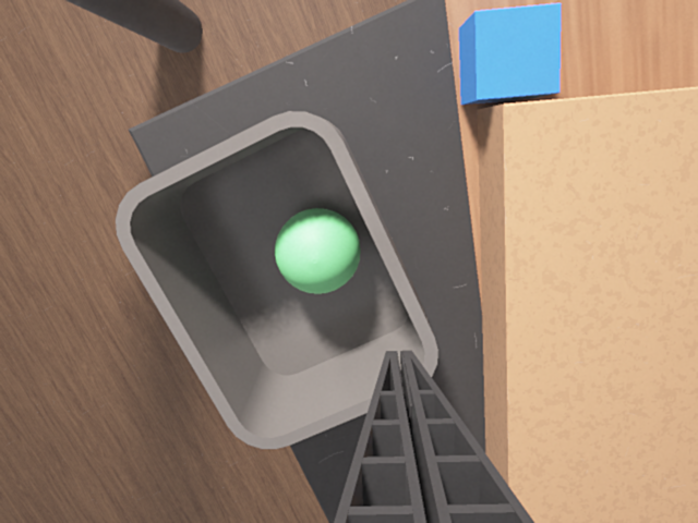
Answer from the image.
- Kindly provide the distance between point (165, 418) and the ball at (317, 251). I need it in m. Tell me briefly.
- Close to 1.219 m.
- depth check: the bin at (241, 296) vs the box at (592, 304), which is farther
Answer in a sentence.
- The farther one is the bin.
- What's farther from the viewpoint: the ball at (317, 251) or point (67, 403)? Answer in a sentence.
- Point (67, 403) is further.
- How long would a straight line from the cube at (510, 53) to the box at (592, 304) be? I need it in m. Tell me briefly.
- About 0.110 m, straight-line.
